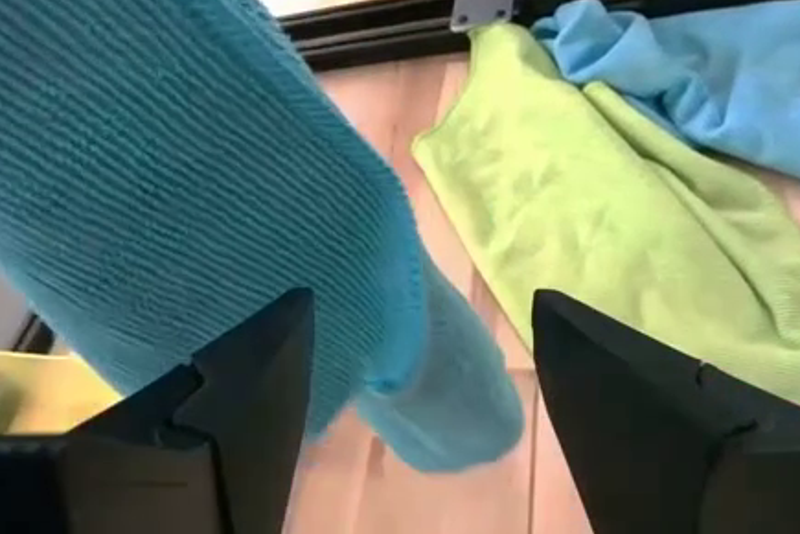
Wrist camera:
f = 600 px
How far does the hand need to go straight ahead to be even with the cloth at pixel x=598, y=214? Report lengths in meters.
about 0.234 meters

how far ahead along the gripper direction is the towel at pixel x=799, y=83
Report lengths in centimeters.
about 26.1 centimeters

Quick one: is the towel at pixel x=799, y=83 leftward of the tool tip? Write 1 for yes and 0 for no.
0

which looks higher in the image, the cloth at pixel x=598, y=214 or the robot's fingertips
the cloth at pixel x=598, y=214

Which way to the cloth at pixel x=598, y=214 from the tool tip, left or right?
right

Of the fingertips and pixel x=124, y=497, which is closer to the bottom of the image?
pixel x=124, y=497

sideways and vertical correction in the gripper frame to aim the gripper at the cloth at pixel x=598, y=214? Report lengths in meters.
right by 0.125 meters, then down by 0.067 meters

